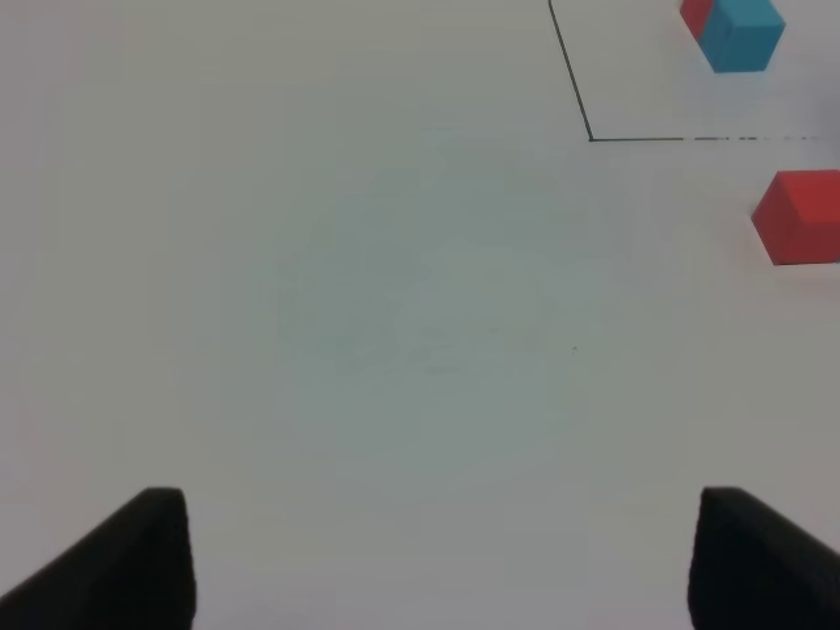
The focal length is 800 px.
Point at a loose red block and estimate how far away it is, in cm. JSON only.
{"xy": [801, 217], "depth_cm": 47.5}
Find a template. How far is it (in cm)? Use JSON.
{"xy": [643, 85], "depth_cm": 62.0}
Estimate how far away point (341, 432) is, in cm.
40.1
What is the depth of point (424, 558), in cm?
35.8
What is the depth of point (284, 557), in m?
0.357
